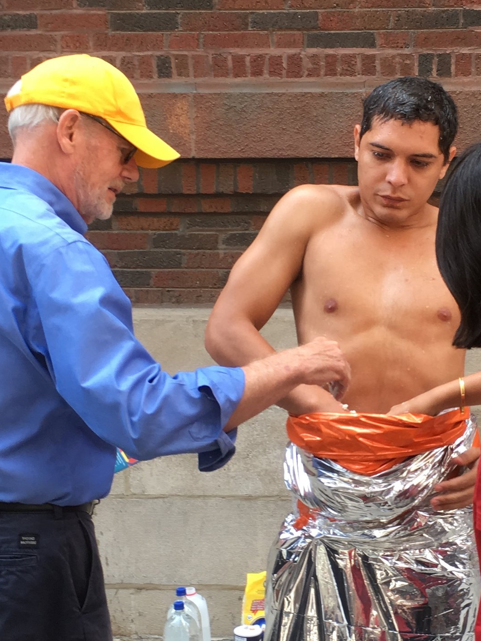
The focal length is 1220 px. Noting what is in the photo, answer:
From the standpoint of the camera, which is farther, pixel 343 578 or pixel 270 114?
pixel 270 114

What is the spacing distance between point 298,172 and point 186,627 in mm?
1813

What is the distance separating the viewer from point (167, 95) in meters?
4.84

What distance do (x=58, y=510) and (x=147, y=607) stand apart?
112 inches

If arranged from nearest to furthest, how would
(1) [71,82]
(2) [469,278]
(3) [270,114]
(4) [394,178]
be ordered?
(2) [469,278] → (1) [71,82] → (4) [394,178] → (3) [270,114]

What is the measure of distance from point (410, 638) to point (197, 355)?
97.7 inches

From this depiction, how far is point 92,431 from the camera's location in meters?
2.16

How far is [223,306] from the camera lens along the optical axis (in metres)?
3.02

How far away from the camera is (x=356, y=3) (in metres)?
4.77

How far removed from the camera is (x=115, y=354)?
2.09 meters

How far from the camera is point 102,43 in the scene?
4934mm

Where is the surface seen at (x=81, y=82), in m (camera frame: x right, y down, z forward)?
(-0.29, -0.44, 2.34)

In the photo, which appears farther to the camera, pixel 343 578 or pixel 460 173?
pixel 343 578

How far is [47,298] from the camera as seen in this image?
83.3 inches

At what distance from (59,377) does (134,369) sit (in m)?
0.13

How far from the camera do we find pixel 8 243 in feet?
7.07

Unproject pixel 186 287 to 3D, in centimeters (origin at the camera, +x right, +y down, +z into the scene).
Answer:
(-22, -13, 500)

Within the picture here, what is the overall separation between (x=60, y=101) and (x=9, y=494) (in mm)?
736

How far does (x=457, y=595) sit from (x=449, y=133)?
3.58 ft

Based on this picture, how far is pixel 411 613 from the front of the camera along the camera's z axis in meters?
2.50

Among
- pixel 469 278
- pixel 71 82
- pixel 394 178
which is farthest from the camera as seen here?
pixel 394 178

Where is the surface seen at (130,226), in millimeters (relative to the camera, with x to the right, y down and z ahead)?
(-438, -372, 5003)

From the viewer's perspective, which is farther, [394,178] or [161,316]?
[161,316]
